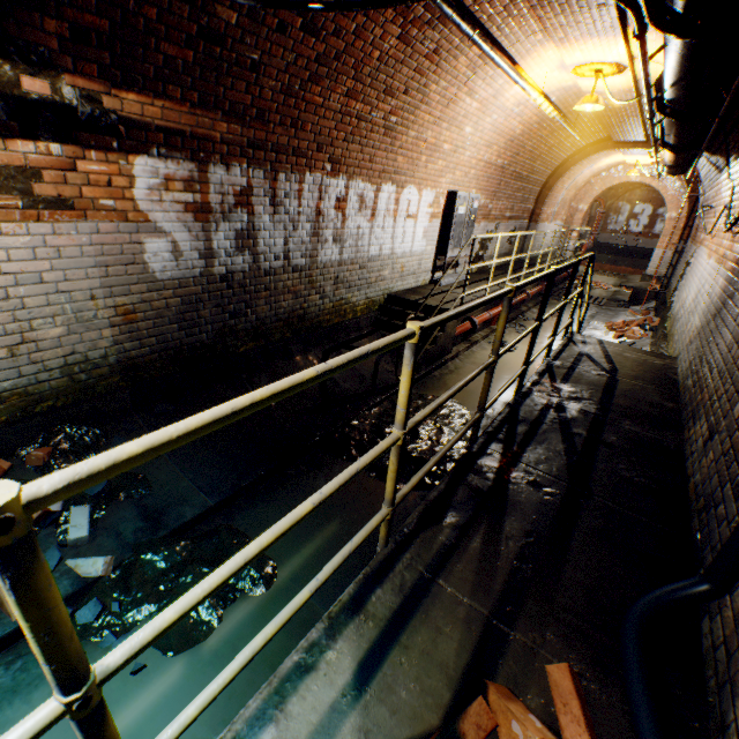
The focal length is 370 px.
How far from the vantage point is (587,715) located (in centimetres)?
135

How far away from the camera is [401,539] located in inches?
80.3

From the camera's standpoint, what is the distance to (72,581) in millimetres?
2533

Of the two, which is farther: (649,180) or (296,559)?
(649,180)

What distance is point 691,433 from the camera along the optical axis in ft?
10.1

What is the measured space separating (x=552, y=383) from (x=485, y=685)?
3.23 metres

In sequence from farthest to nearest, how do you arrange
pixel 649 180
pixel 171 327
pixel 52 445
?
pixel 649 180
pixel 171 327
pixel 52 445

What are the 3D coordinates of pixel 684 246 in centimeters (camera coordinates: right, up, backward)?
(853, 333, -1002)

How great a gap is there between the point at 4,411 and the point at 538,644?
160 inches

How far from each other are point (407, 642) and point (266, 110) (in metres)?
4.64

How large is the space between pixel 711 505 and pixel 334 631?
2.21 meters

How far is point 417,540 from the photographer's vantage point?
6.70ft

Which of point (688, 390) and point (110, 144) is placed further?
point (688, 390)

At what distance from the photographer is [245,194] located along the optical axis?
13.4ft

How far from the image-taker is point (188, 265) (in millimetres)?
3873

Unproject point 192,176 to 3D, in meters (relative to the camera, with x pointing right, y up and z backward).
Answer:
(-1.72, 1.88, -3.59)

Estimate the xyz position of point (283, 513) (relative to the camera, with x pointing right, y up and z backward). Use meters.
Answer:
(-0.79, -1.31, -3.38)

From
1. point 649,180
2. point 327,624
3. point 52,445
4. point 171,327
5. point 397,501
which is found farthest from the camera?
point 649,180

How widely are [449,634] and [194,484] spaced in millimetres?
2666

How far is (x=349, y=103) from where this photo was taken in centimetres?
453

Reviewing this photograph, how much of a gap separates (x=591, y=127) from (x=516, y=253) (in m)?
4.20

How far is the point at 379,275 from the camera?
6742mm

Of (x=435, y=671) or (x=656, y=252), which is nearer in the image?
(x=435, y=671)
